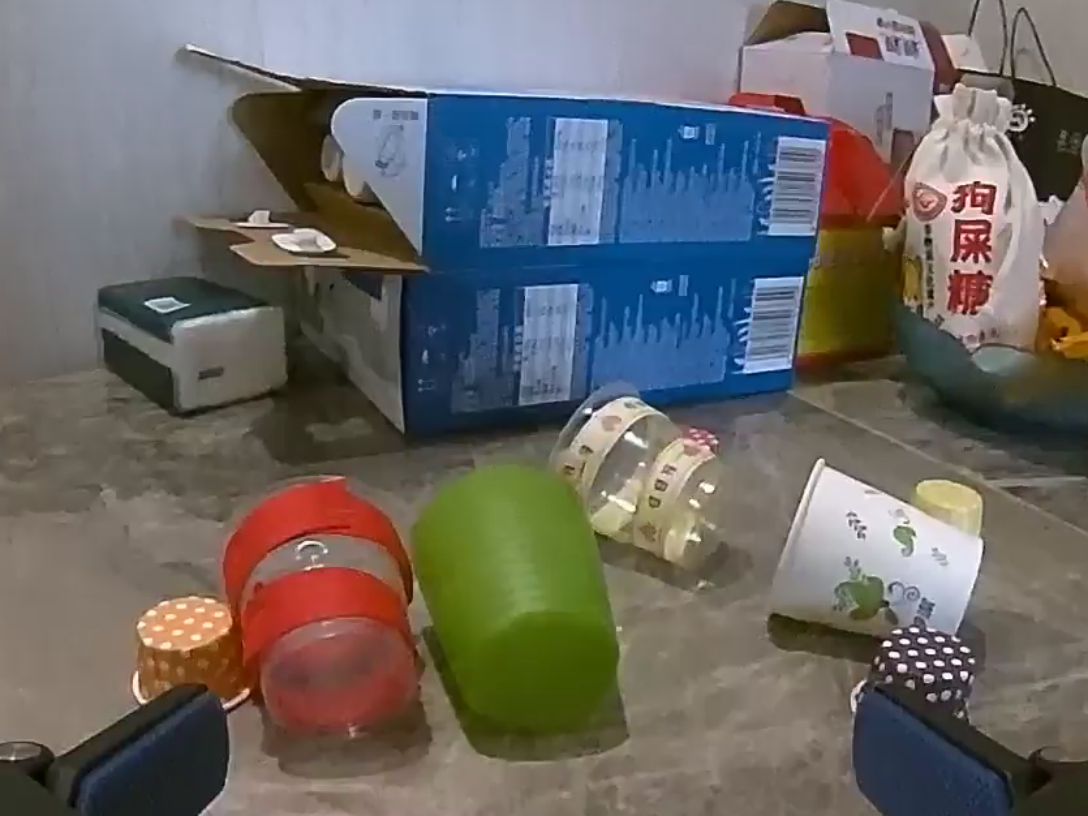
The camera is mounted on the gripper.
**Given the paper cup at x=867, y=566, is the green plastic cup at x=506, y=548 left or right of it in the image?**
left

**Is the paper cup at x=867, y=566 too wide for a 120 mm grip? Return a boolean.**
false

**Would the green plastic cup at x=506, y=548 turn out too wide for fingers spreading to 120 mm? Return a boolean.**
false

